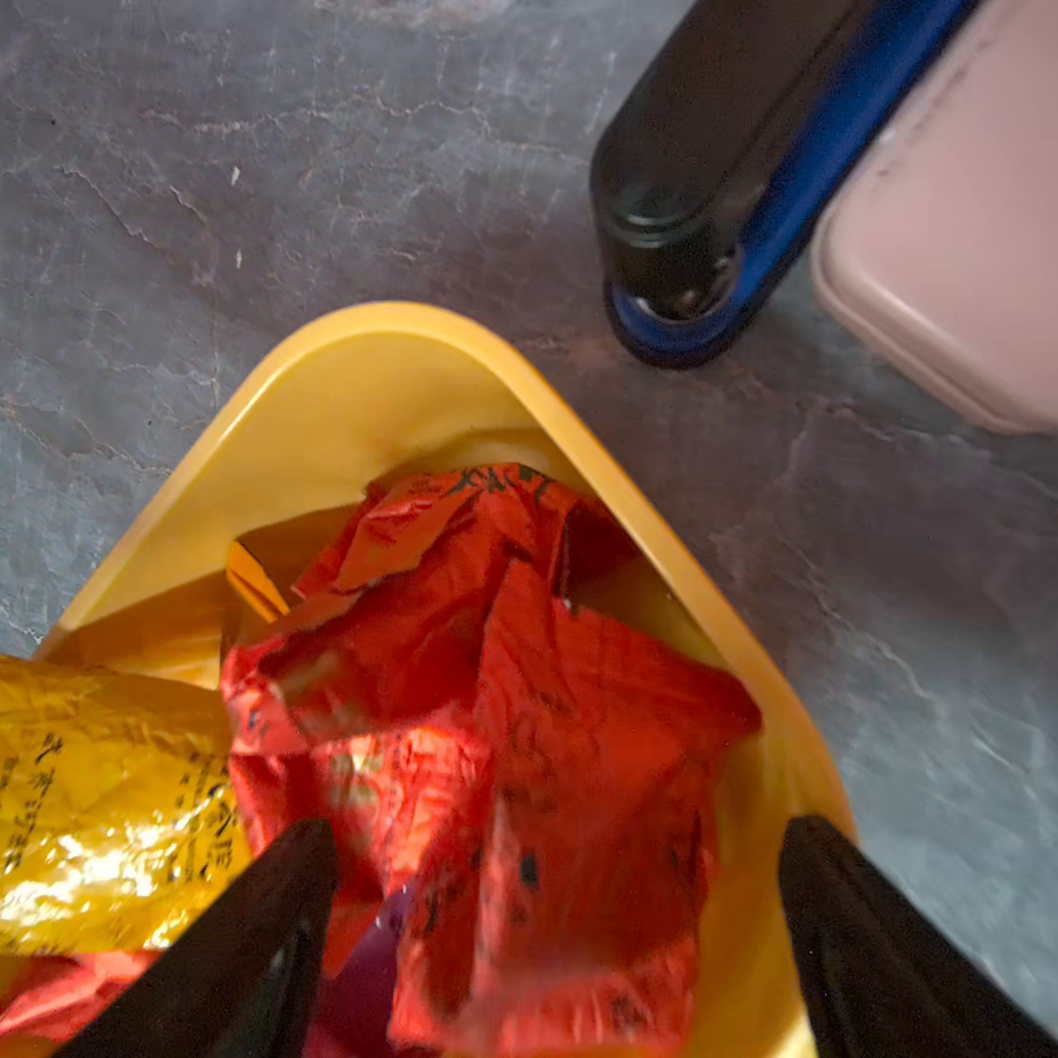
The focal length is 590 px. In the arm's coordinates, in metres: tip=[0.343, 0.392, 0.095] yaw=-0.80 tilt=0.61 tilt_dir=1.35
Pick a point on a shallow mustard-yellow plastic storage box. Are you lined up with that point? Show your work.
Shallow mustard-yellow plastic storage box: at (391, 391)
Going straight down, the gripper lands at: (552, 862)
Error right in the picture: about -0.051 m
Error up in the picture: about 0.082 m
Picture right, in the arm's axes = (cos(yaw), sin(yaw)) = (cos(-0.80), sin(-0.80)) = (0.697, -0.717)
Picture up, in the arm's axes = (-sin(yaw), cos(yaw)) = (0.717, 0.697)
Move = error right * picture right + error up * picture up = -0.051 * (0.697, -0.717) + 0.082 * (0.717, 0.697) = (0.023, 0.094) m
New position = tip + move = (0.343, 0.392) + (0.023, 0.094) = (0.366, 0.486) m
Distance to move = sqrt(0.023^2 + 0.094^2) = 0.097 m
Lined up (within 0.02 m)? 0.097 >= 0.02, so no
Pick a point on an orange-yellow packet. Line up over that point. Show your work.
Orange-yellow packet: at (62, 835)
Going straight down, the gripper lands at: (552, 862)
Error right in the picture: about -0.117 m
Error up in the picture: about -0.014 m, ignoring height (the point only appears above the landing spot because of the viewpoint)
Picture right, in the arm's axes = (cos(yaw), sin(yaw)) = (cos(-0.80), sin(-0.80)) = (0.697, -0.717)
Picture up, in the arm's axes = (-sin(yaw), cos(yaw)) = (0.717, 0.697)
Move = error right * picture right + error up * picture up = -0.117 * (0.697, -0.717) + (-0.014) * (0.717, 0.697) = (-0.092, 0.074) m
New position = tip + move = (0.343, 0.392) + (-0.092, 0.074) = (0.251, 0.466) m
Distance to move = sqrt((-0.092)^2 + 0.074^2) = 0.118 m
Already lined up (within 0.02 m)? 0.118 >= 0.02, so no
